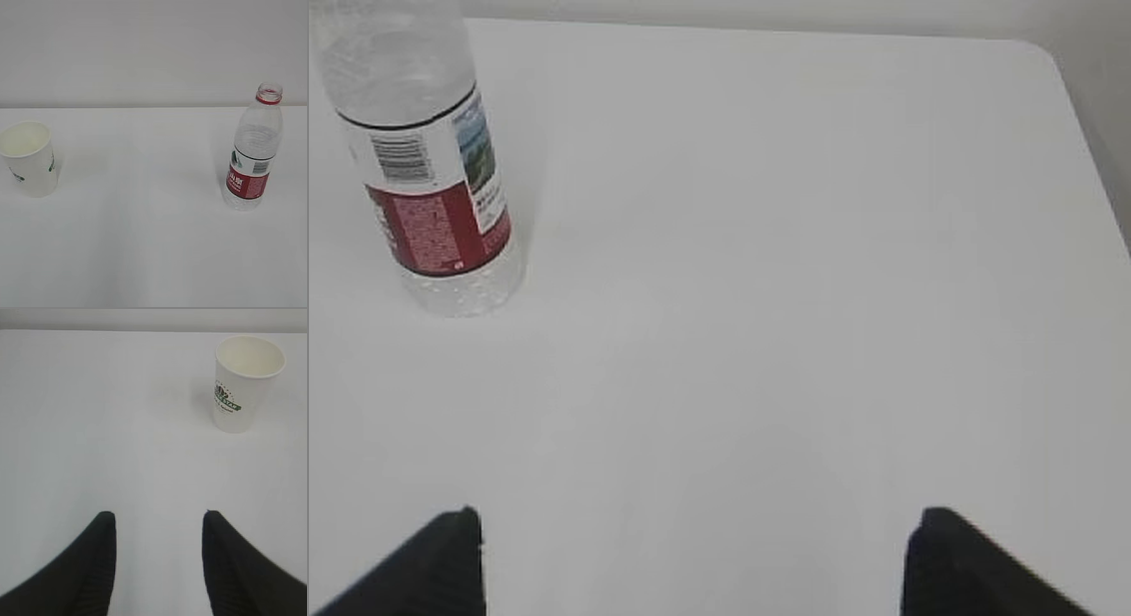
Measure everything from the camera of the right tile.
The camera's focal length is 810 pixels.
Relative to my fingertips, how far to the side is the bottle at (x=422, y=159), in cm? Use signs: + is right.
-11.2
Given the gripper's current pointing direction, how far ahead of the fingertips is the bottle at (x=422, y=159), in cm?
26.7
